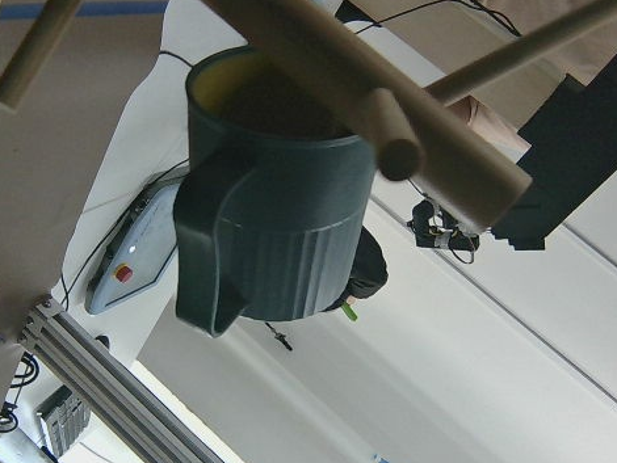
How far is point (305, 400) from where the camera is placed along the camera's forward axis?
9.164 ft

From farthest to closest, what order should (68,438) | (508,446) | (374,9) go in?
(508,446)
(68,438)
(374,9)

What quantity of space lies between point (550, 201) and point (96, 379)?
75.3 cm

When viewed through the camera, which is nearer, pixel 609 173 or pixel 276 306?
pixel 276 306

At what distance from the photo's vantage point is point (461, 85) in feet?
0.678

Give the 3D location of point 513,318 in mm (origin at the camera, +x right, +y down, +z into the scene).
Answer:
(841, 356, 2528)

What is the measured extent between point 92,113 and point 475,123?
3.886 feet

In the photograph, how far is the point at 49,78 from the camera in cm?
44.2

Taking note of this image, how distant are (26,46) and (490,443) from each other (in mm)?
2914

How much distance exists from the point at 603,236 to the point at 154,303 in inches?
64.85

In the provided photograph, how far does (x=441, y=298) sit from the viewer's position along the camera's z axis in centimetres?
266.8

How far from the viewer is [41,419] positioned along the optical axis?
1308 millimetres

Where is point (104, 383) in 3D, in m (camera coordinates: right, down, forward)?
(-0.224, 0.167, 0.659)

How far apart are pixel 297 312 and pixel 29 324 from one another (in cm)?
51.4

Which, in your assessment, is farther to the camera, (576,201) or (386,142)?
(576,201)

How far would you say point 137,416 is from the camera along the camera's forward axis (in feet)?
2.123

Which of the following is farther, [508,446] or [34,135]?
[508,446]

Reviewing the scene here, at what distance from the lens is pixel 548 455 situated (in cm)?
264.0

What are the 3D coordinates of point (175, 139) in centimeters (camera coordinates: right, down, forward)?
(-21.0, -14.5, 95.8)

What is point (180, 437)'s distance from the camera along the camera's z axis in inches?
25.44

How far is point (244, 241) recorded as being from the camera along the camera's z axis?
24.3 centimetres

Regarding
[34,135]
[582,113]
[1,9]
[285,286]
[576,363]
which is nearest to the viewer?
[285,286]

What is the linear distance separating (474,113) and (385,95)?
4.589 ft
